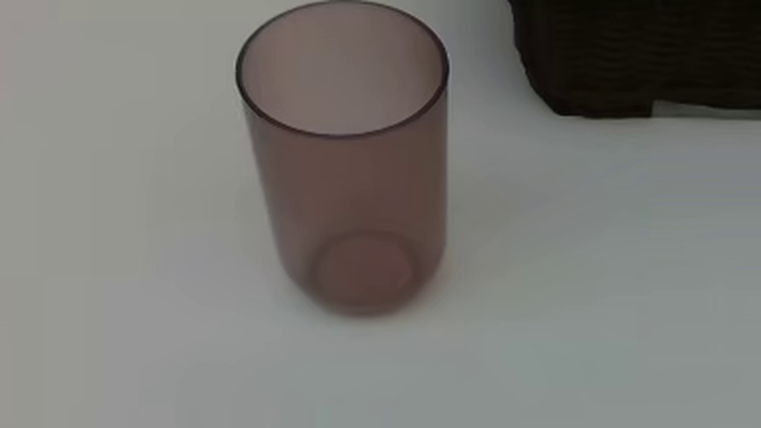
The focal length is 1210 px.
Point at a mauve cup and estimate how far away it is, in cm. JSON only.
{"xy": [342, 79], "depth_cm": 43.8}
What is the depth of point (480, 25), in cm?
56.4
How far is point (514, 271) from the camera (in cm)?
48.3
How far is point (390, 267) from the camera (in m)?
0.443
